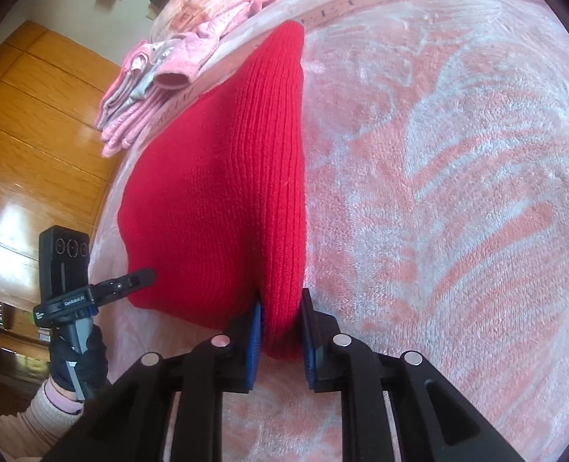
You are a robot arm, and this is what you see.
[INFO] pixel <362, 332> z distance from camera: 3.6 inches.
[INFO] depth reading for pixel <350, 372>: 2.4 inches.
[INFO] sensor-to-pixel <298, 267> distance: 4.3 inches.
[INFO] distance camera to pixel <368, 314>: 3.7 inches.
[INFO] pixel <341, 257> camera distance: 4.4 inches.
